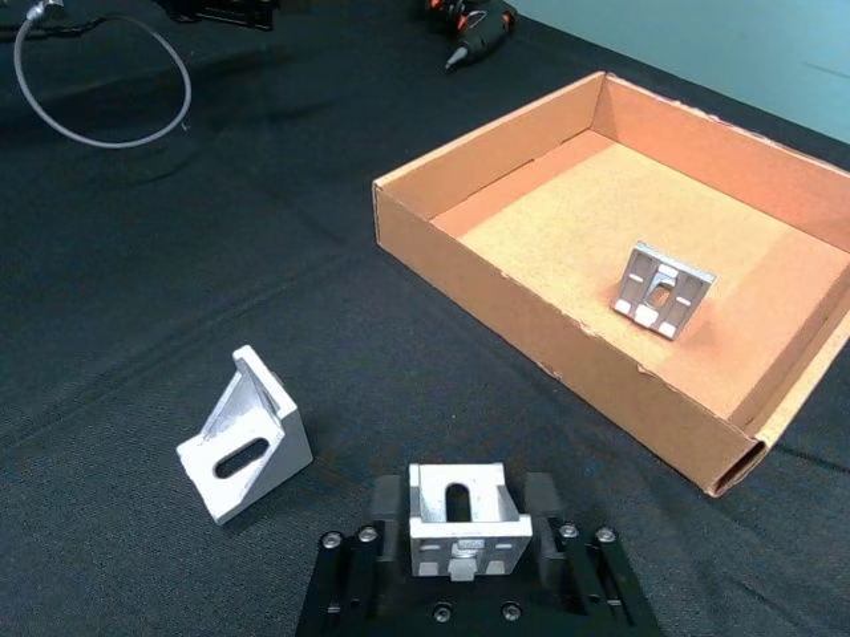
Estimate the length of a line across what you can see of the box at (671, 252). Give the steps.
Real span ≈ 20.2 cm
Edge pixels: (495, 121), (825, 368)
Apparent span = sqrt((825 - 495)^2 + (368 - 121)^2) = 412 px
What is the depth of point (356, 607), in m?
0.113
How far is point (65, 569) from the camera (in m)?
0.175
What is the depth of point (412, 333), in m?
0.247
